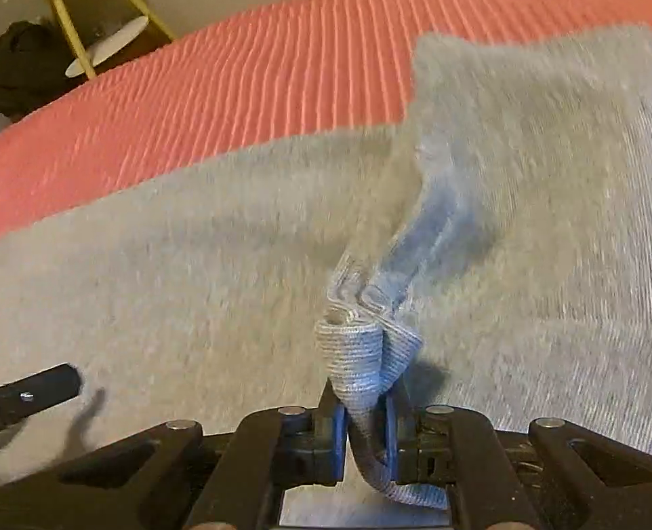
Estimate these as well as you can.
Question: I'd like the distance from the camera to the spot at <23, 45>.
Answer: 162.7 cm or so.

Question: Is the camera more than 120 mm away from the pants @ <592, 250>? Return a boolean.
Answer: true

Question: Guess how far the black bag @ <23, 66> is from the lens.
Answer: Somewhere near 161.6 cm.

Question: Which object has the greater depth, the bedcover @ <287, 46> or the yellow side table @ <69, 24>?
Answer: The more distant is the yellow side table.

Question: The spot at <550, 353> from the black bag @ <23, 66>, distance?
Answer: Around 208.9 cm.

